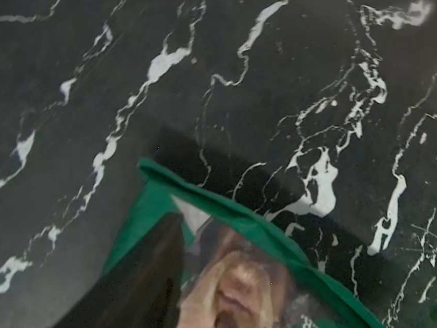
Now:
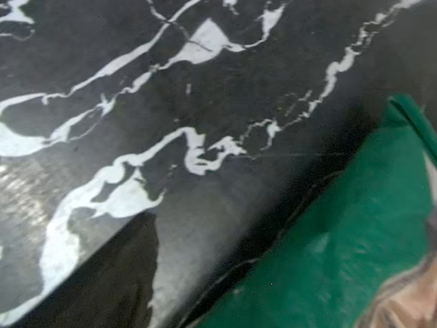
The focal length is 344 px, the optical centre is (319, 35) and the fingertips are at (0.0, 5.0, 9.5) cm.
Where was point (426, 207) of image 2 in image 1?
[182, 241]
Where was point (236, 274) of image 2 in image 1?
out of view
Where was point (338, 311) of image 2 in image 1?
out of view
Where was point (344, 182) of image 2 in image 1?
[114, 251]
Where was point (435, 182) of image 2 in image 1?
[191, 216]
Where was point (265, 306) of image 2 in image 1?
out of view
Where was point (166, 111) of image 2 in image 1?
out of view
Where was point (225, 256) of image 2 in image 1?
out of view
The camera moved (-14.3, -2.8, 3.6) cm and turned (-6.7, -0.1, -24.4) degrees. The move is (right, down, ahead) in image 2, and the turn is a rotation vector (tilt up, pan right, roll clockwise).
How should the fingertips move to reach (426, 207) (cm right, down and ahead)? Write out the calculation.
In image 1: (182, 241)
Lens distortion: small
With the camera's turn undone = (182, 241) rotated by (6.7, 0.1, 24.4) degrees = (128, 121)
Disparity in x = 128 - 426 = -298 px
Pixels from centre = 128 - 319 = -191 px
Depth = (focal length × move right - pixels from centre × move ahead) / disparity = (344 × (-14.3) - (-191) × 3.6) / (-298) = (-4919.2 - (-687.6)) / (-298) = -4231.6 / (-298) = 14.2 cm
Right of the camera ≈ 4.4 cm
Down from the camera ≈ 6.6 cm
Offset = (right, down, depth) - fingertips = (4.4, 6.6, 14.2) - (0.0, 5.0, 9.5) = (4.4, 1.6, 4.7) cm
If I closed now, would that point be between the fingertips? no
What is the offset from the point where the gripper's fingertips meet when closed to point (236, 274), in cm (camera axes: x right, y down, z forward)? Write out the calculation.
In image 1: out of view, so can't triangulate
Depth by eye ≈ 14.6 cm
Right of the camera ≈ -3.5 cm
Down from the camera ≈ 9.5 cm
Offset = (right, down, depth) - fingertips = (-3.5, 9.5, 14.6) - (0.0, 5.0, 9.5) = (-3.5, 4.5, 5.1) cm
If I closed now, would that point be between the fingertips? no
